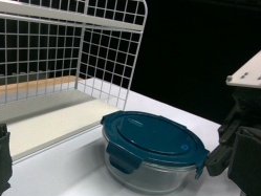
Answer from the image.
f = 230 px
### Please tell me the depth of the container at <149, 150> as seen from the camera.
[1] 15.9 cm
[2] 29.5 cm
2

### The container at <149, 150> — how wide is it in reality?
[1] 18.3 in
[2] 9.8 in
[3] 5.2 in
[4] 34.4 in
3

